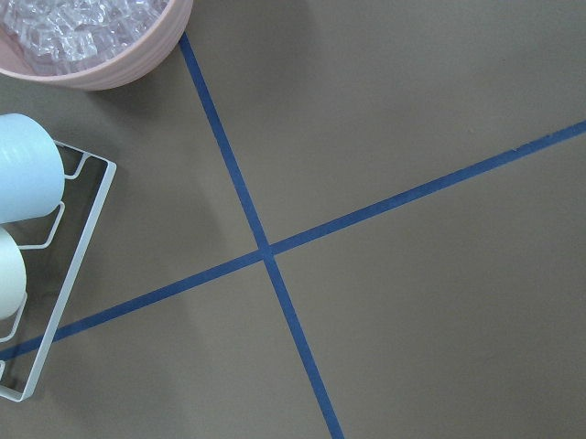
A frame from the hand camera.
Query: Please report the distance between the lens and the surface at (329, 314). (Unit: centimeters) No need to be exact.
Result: 37 cm
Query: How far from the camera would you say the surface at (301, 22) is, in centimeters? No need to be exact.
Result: 38 cm
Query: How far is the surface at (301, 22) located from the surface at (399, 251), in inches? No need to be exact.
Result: 9 in
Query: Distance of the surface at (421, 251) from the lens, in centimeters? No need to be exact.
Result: 36 cm
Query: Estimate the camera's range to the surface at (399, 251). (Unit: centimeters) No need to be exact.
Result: 37 cm
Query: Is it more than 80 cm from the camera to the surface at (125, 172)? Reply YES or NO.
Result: NO
